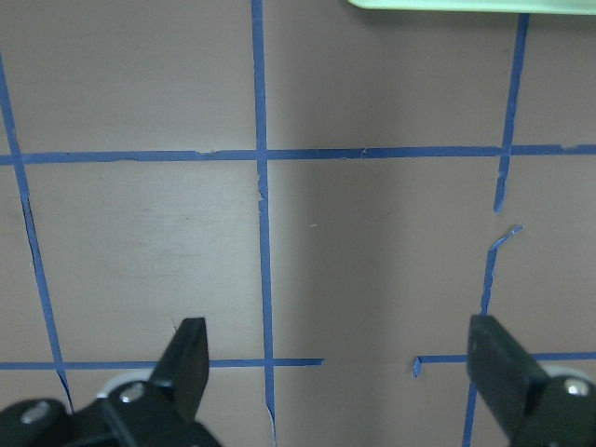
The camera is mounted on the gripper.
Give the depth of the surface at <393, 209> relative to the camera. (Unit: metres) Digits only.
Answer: 0.439
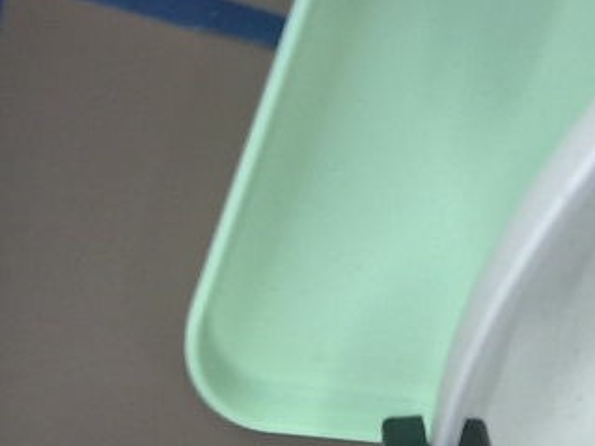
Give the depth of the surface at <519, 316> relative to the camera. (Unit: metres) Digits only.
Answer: 0.140
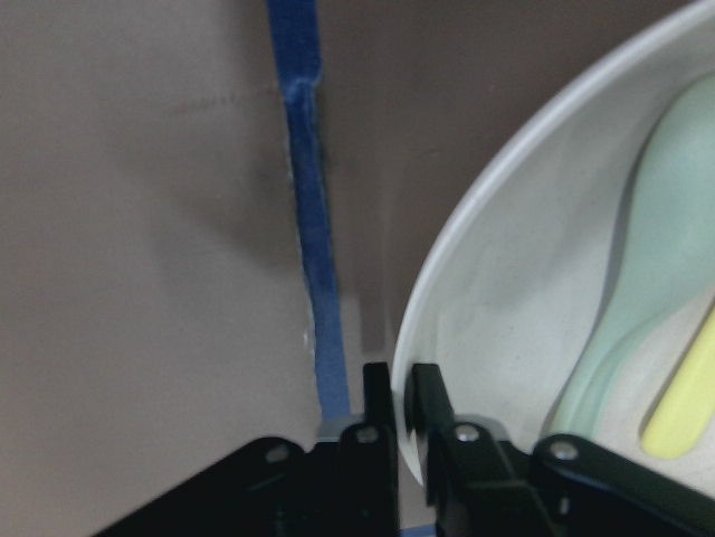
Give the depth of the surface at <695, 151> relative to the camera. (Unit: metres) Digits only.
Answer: 0.128
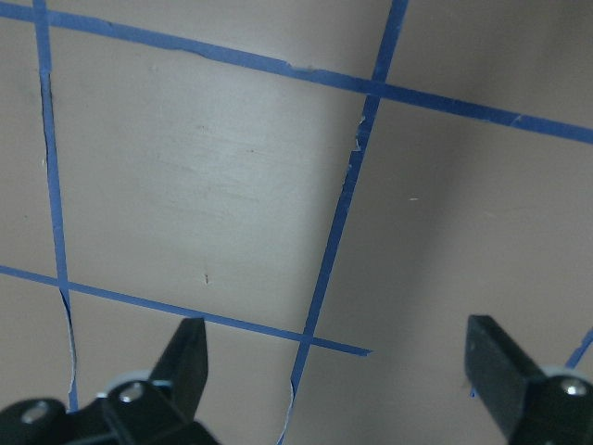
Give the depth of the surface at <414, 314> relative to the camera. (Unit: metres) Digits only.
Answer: 0.382
